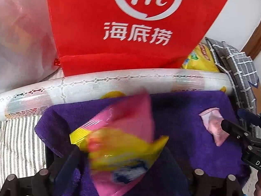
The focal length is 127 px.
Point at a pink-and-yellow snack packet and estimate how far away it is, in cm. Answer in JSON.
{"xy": [124, 145], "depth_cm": 11.0}
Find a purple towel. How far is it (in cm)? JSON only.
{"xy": [181, 138], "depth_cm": 17.9}
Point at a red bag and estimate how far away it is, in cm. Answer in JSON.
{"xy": [124, 21], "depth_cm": 12.6}
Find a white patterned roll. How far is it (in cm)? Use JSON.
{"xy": [86, 89], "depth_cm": 14.4}
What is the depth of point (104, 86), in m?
0.15
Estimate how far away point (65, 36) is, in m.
0.13
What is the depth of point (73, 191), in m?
0.12
